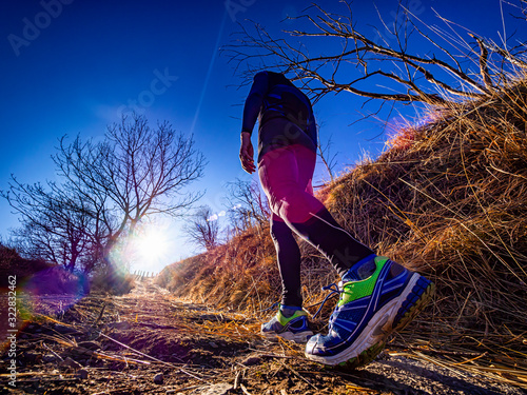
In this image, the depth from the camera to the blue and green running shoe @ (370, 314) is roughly 59 cm.
